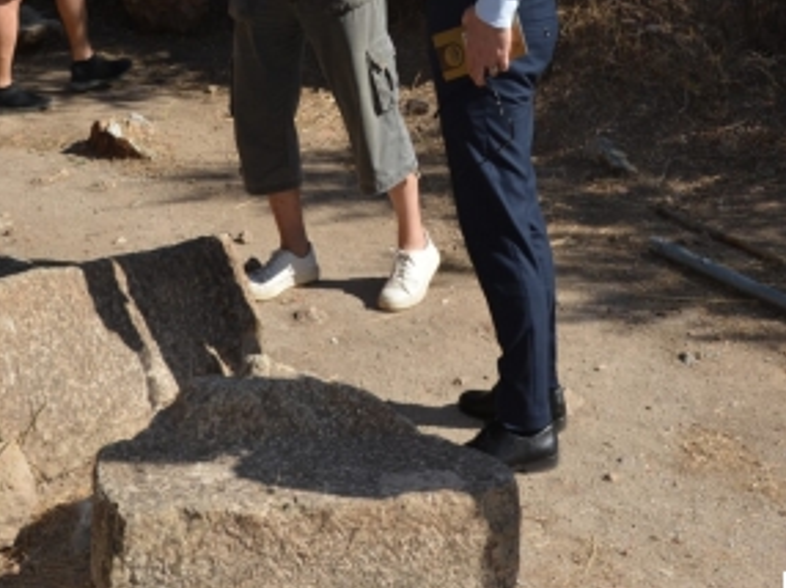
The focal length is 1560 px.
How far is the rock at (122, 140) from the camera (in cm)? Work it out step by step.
Endpoints: (83, 146), (147, 148)
True size ≈ 27.4 cm
Size in the image = √((147 - 83)² + (148 - 146)²) = 64 px
Distance from the camera = focal length · true size / size in the image = 1560 · 27.4 / 64 = 667.9 cm
